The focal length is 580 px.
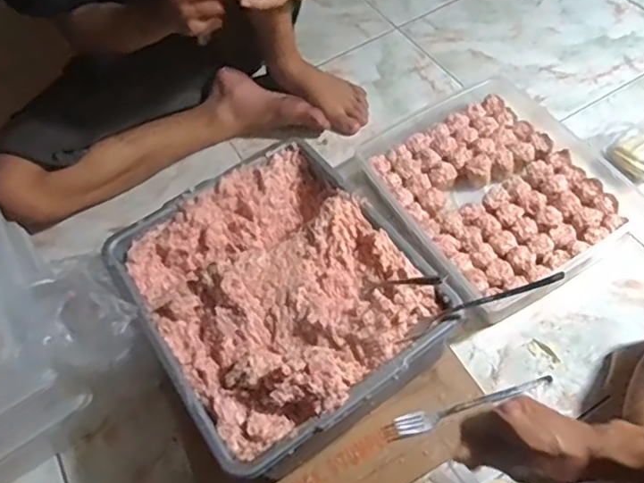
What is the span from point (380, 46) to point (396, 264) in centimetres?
60.7

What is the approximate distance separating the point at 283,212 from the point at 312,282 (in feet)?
0.519

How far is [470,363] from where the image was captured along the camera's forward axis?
2.326ft

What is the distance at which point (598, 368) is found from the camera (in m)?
0.658

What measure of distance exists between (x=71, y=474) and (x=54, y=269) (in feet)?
0.834

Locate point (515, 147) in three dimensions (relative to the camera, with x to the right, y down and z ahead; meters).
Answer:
(0.299, -0.145, 0.863)

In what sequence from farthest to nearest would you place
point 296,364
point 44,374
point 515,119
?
point 515,119 > point 44,374 > point 296,364

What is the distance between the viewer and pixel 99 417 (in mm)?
772

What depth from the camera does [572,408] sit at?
0.640 meters

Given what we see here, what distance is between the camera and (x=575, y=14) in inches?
42.03

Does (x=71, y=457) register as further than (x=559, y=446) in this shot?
Yes

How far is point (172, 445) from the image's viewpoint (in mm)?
732

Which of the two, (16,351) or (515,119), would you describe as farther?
(515,119)

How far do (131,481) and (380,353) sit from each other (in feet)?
1.139

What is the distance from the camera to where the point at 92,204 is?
99.8 cm

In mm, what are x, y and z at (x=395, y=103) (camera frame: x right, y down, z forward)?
(133, -244, 1027)

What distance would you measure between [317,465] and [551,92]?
28.36 inches

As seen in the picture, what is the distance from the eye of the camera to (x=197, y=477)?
0.699 metres

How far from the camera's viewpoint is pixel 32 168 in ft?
3.058

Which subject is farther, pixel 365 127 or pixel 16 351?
pixel 365 127

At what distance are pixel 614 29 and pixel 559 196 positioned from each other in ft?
1.482

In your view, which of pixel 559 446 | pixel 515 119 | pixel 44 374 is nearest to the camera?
pixel 559 446

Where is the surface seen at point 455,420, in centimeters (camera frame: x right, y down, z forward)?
(15.8, 21.1, 65.7)
